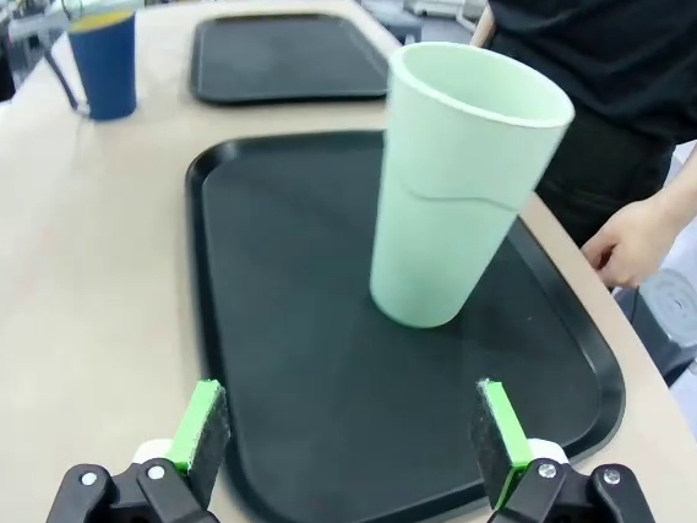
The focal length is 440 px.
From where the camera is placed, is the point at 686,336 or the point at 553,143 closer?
the point at 553,143

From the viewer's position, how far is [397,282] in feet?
0.863

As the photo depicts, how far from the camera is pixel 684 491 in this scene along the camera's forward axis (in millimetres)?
211

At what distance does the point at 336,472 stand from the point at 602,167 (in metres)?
0.417

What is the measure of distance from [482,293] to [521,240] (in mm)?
70

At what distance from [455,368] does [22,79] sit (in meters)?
2.048

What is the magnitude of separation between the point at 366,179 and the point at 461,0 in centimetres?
418.2

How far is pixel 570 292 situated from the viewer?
0.307 meters

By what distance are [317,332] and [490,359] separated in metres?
0.114

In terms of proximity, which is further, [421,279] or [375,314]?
[375,314]

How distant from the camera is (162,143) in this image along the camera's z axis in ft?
1.329

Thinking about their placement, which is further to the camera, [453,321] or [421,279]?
[453,321]

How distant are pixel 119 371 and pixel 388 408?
0.166 metres

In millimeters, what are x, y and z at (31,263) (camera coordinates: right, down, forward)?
(-252, 1, 287)

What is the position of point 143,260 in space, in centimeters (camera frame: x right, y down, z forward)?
(-15.1, -0.1, 30.3)

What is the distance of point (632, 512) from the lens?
0.224ft

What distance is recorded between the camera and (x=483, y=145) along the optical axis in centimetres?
17.0

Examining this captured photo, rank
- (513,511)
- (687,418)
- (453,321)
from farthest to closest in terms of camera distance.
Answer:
(687,418), (453,321), (513,511)

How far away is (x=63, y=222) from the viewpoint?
1.052 feet

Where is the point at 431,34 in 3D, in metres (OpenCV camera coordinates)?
(0.702, -1.918, 3.359)

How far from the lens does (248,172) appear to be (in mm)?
377

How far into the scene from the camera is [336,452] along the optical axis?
0.734 ft

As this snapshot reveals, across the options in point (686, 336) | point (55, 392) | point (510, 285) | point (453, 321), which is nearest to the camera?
point (55, 392)
